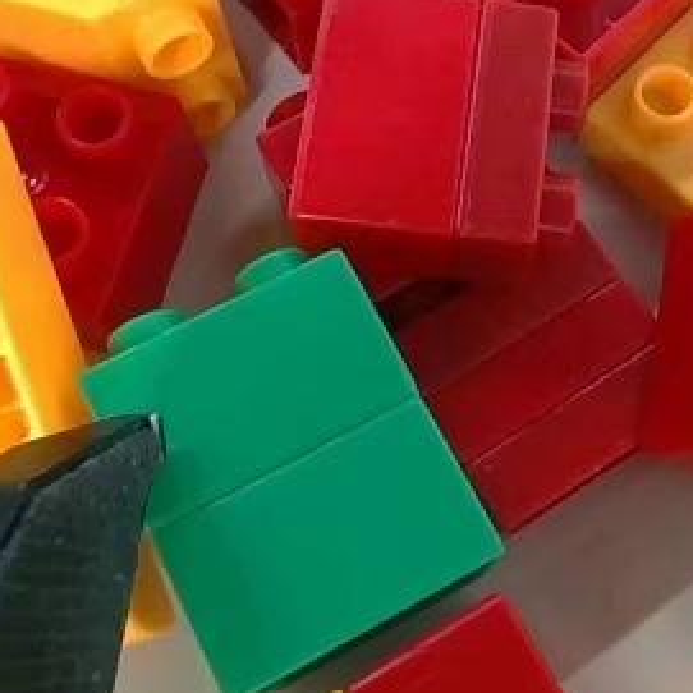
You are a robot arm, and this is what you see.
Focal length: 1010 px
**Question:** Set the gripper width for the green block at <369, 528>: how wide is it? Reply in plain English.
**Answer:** The real width of the green block at <369, 528> is roughly 1.9 cm.

